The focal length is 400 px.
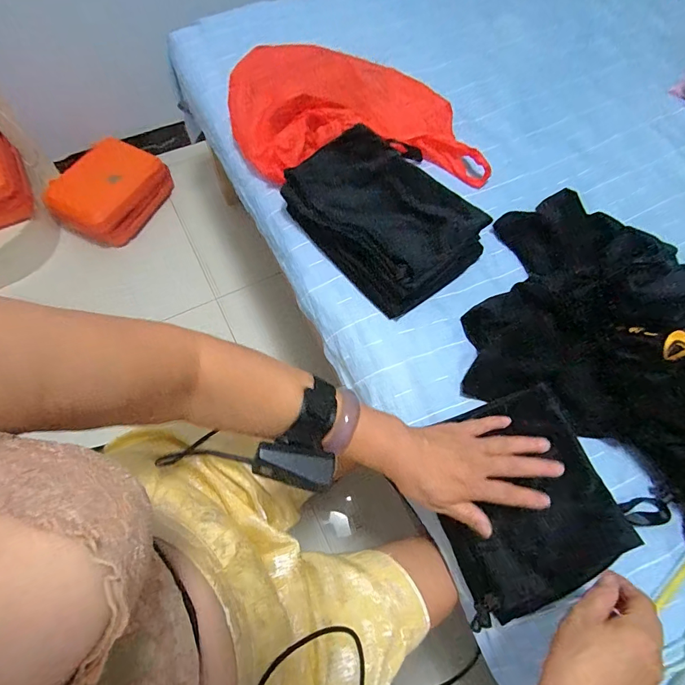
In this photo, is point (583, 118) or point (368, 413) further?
point (583, 118)

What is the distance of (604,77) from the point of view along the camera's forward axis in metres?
0.825

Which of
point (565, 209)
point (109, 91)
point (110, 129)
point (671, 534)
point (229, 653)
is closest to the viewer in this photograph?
point (229, 653)

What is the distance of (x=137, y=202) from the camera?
1179mm

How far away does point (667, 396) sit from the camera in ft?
1.472

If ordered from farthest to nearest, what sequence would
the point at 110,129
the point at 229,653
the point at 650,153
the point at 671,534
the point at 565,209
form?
1. the point at 110,129
2. the point at 650,153
3. the point at 565,209
4. the point at 671,534
5. the point at 229,653

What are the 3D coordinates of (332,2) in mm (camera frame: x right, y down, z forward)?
(-23, -740, 868)

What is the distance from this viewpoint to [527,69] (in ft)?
2.686

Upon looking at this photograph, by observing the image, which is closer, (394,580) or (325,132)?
(394,580)

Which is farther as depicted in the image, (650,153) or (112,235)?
(112,235)

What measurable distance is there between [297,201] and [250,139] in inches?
5.97

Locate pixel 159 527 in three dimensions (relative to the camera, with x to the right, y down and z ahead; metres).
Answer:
(-0.167, 0.168, 0.363)

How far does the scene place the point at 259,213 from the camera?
2.276 ft

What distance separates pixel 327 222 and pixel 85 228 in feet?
2.933

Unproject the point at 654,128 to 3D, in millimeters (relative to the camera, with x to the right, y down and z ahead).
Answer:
(595, -407, 760)

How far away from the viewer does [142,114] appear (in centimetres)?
118.1

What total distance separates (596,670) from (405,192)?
0.573 metres

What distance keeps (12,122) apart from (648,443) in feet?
5.130

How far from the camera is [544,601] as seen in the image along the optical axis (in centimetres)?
43.3

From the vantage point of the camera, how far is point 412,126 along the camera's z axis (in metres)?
0.675

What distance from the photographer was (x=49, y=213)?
109.6cm

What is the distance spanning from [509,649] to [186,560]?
355 millimetres

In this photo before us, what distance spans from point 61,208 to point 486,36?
113.6 centimetres
